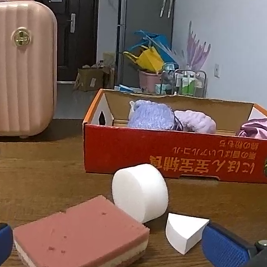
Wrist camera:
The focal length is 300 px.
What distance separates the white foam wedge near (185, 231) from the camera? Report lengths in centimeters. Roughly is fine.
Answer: 27 cm
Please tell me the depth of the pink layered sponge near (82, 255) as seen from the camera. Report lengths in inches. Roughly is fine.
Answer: 8 in
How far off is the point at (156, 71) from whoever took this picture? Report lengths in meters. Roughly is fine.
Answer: 2.62 m
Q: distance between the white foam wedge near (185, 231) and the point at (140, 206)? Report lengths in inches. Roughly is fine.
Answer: 2 in
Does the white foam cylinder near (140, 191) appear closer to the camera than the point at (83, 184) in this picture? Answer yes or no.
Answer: yes
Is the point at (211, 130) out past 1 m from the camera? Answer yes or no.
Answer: no
